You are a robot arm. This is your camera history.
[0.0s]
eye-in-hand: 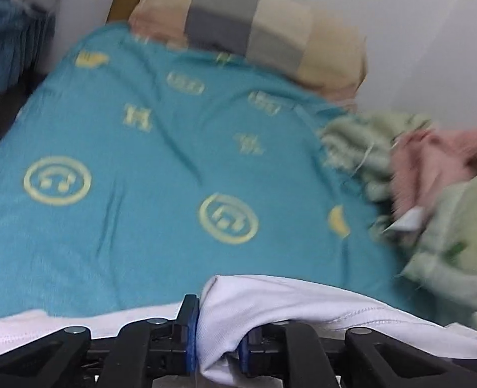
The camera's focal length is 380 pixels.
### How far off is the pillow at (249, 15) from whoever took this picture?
Roughly 937mm from the viewpoint.

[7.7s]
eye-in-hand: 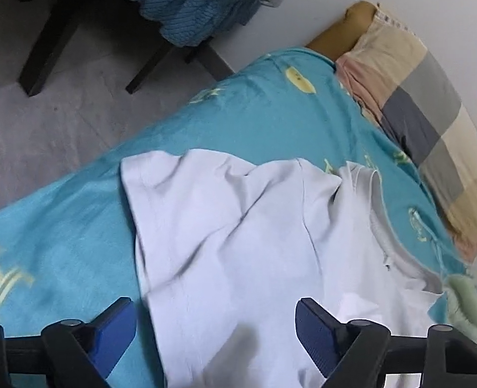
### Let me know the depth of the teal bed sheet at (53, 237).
Approximately 203mm.

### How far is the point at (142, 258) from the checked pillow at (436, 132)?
Roughly 867mm in a straight line.

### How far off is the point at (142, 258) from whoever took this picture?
It's roughly 217mm from the lens.

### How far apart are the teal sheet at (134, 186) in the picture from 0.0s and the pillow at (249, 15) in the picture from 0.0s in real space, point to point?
It's about 718mm.

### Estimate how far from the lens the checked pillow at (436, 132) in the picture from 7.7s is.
It's 850mm away.

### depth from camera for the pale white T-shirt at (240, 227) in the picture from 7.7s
Maybe 272mm.

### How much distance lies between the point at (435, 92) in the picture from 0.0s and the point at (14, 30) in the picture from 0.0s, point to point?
It comes to 1358mm.

